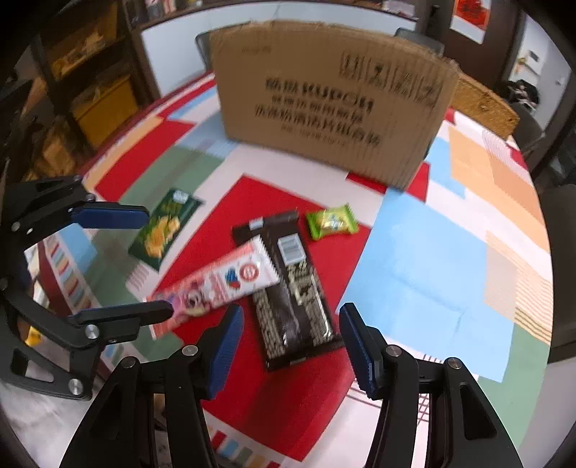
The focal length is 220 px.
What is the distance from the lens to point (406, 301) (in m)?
0.171

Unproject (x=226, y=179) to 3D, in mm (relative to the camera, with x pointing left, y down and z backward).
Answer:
(72, -78, -235)

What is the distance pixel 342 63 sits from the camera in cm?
12.6

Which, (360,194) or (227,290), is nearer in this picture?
(227,290)

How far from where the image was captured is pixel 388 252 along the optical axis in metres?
0.192

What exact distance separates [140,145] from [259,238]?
0.991 feet

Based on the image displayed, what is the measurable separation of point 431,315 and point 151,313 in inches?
8.33

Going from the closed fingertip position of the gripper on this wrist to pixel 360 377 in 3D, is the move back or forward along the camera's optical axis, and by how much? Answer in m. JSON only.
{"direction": "back", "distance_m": 0.051}

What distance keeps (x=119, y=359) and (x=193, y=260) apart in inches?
5.16

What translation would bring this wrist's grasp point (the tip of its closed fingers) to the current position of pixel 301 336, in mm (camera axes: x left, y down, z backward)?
(-6, 26, -19)

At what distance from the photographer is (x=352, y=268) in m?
0.187

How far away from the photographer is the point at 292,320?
15.3 cm

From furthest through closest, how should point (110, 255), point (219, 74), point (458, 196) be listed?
point (458, 196)
point (110, 255)
point (219, 74)

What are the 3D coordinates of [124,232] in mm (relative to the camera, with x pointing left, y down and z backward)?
(198, -19, -208)

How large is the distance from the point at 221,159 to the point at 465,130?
482 mm

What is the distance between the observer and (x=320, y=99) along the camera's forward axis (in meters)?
0.166

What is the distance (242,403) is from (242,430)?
25 mm

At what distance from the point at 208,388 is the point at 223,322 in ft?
0.132

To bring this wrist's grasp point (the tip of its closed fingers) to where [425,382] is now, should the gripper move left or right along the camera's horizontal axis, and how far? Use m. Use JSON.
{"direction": "right", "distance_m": 0.050}

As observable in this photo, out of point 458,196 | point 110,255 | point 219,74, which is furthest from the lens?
point 458,196

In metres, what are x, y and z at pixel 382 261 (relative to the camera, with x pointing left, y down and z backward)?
(-0.082, 0.012, -0.189)

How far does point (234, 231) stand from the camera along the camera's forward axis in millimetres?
197

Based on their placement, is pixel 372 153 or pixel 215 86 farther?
pixel 215 86

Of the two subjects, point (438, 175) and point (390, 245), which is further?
point (438, 175)

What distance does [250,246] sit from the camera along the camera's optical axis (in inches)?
6.84

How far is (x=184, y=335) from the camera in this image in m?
0.161

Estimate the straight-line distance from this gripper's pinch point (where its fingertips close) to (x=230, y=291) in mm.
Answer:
57
